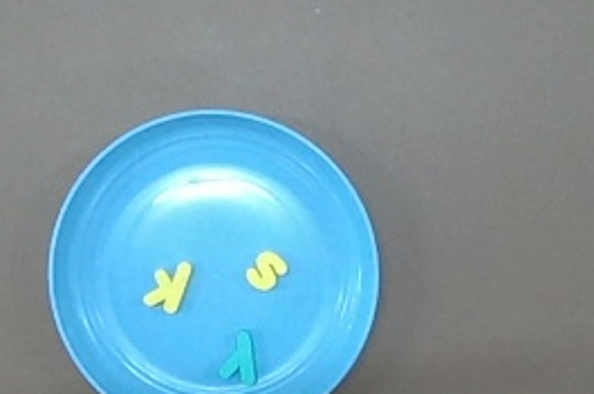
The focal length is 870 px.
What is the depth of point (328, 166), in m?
0.51
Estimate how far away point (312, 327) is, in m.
0.54
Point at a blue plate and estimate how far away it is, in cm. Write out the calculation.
Pixel: (115, 352)
Opposite edges: (48, 275), (379, 275)
Span in the image = 379 - 48 = 331 px
True span ≈ 19.8 cm
Depth = focal length · true span / span in the image = 870 · 19.8 / 331 = 52.0 cm
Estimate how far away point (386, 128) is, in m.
0.53
